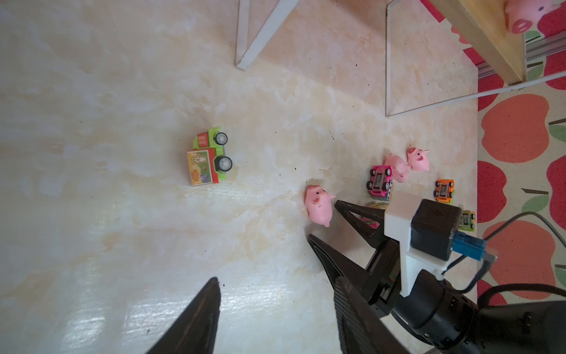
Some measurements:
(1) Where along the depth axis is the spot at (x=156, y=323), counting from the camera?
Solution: ~17.5 cm.
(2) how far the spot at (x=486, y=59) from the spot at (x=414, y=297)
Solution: ~22.8 cm.
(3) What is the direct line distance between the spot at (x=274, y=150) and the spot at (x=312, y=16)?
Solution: ~19.5 cm.
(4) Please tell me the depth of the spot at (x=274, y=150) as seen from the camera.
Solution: ~24.2 cm.
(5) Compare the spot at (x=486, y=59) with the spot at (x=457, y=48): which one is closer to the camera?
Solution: The spot at (x=486, y=59).
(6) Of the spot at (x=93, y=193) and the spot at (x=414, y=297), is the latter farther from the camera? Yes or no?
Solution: Yes.
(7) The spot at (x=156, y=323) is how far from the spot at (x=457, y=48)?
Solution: ~84.0 cm.
